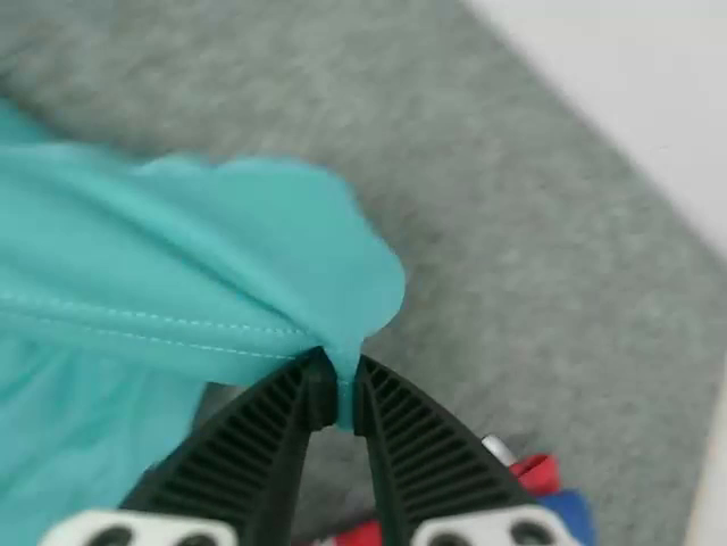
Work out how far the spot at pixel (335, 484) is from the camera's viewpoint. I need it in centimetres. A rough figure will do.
26cm.

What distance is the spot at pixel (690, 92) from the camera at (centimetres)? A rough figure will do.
31cm.

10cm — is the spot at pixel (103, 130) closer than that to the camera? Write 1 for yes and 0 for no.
0

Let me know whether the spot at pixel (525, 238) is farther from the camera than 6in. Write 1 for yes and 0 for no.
1

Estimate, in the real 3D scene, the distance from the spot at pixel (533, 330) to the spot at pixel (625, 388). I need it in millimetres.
107mm.

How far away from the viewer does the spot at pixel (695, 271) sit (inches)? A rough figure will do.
17in.

